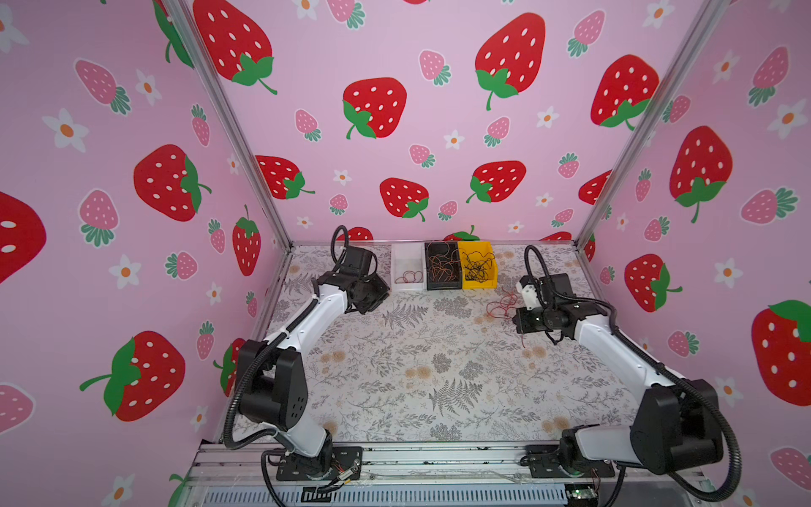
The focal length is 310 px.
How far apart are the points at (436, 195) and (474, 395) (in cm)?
67.5
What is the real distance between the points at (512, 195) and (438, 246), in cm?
32.5
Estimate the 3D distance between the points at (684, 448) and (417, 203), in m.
0.946
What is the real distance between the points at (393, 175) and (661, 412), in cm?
92.2
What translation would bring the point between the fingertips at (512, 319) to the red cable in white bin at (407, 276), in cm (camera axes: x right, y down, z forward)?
-31.0, -12.0, 22.5
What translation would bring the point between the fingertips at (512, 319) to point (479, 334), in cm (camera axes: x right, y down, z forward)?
-7.5, 6.3, 9.7
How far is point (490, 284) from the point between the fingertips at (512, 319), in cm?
20.2
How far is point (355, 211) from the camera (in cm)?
116.4
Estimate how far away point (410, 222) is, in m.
1.193
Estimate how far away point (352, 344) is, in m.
0.962
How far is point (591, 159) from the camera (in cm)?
100.5
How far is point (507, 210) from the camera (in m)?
1.156
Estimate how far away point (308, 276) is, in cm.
113.7
